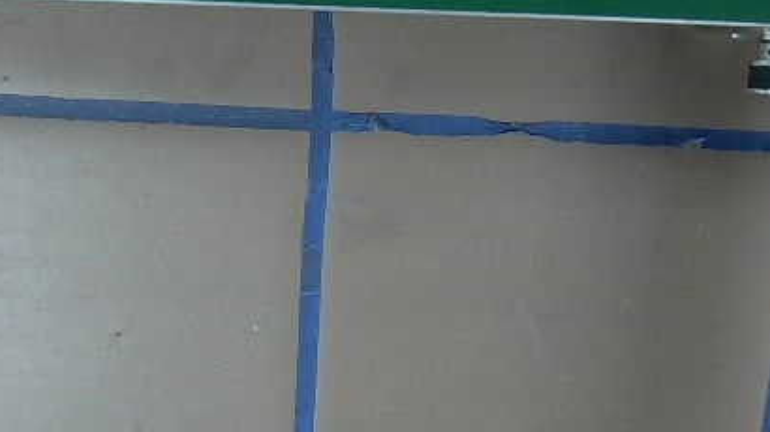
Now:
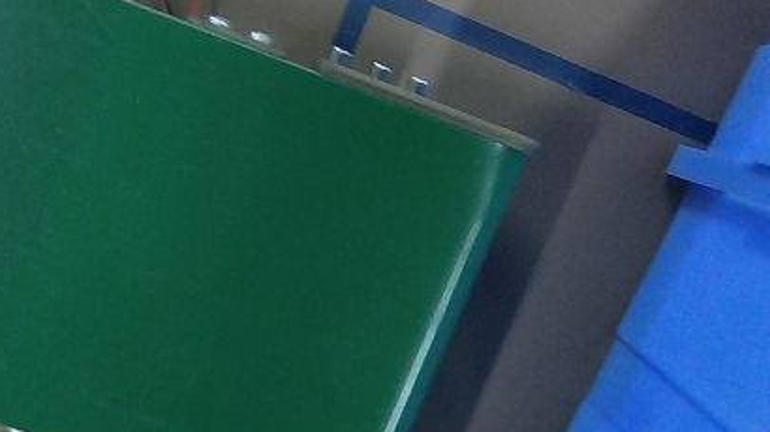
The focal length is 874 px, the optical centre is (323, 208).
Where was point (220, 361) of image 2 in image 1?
out of view
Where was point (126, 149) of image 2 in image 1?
out of view
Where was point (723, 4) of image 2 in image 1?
out of view
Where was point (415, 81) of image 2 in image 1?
out of view
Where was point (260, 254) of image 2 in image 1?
out of view
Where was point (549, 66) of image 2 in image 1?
out of view
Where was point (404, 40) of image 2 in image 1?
out of view
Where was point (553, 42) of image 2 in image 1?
out of view
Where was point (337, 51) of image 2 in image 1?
out of view
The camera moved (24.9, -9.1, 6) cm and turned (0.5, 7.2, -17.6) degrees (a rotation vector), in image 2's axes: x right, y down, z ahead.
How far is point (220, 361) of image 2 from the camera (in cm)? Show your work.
Same point in image 1: out of view, so can't triangulate
Estimated depth ≈ 29.8 cm
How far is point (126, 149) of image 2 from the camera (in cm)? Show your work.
Same point in image 1: out of view, so can't triangulate
Estimated depth ≈ 28.3 cm
